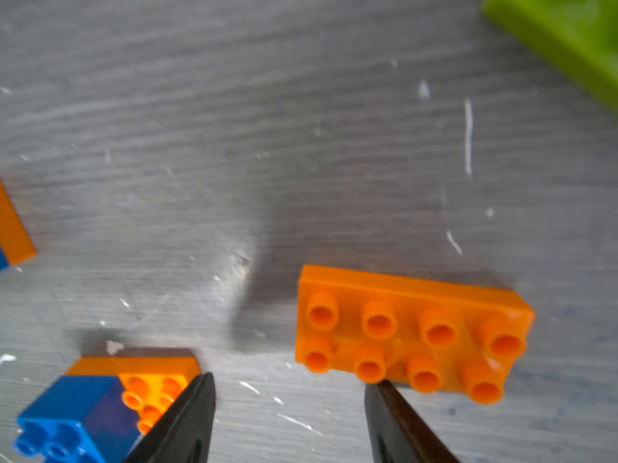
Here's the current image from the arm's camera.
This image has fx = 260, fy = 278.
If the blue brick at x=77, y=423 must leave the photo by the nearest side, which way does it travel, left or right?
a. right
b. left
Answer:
b. left
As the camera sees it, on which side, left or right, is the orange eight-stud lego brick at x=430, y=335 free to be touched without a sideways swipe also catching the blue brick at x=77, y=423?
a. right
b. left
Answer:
a. right
